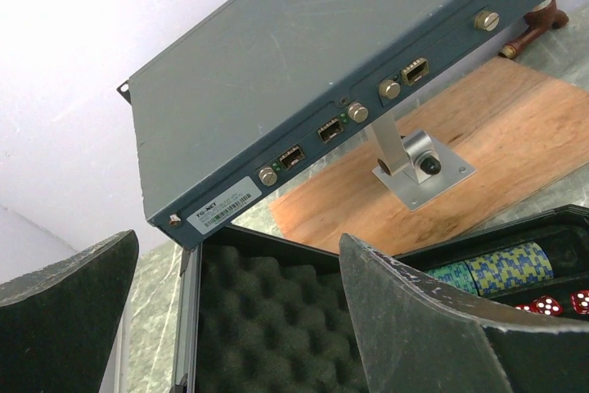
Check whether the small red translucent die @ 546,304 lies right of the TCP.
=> yep
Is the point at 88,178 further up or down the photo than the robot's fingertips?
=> up
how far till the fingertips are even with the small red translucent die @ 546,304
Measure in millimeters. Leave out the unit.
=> 54
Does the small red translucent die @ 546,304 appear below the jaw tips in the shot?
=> yep
